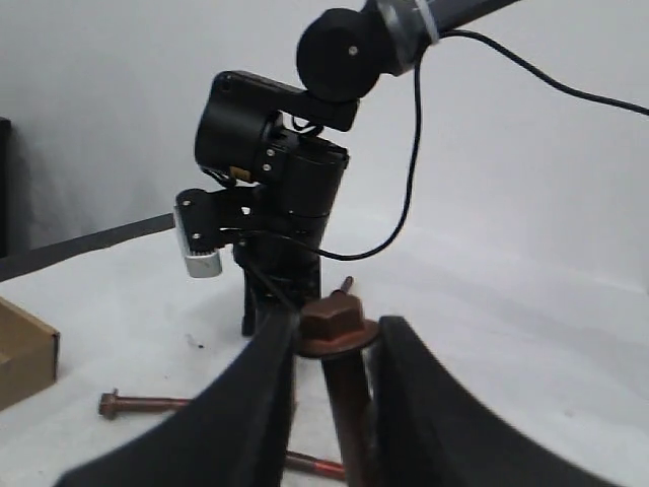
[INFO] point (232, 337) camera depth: 0.449m
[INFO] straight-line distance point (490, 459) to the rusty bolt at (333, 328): 0.047m
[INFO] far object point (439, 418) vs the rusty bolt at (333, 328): The rusty bolt at (333, 328)
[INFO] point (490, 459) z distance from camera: 0.065m
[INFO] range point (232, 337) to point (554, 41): 0.507m
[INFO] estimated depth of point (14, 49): 1.186m
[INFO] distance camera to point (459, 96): 0.691m
